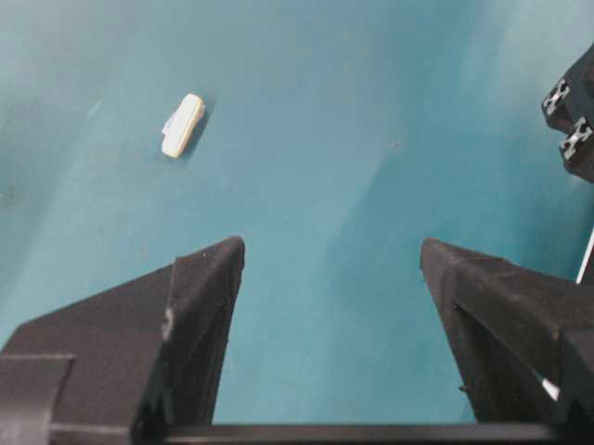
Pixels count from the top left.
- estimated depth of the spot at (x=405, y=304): 22.3 centimeters
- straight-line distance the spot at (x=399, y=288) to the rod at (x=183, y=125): 9.8 centimeters
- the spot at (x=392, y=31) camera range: 23.6 centimeters
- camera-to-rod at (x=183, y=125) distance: 21.2 centimeters
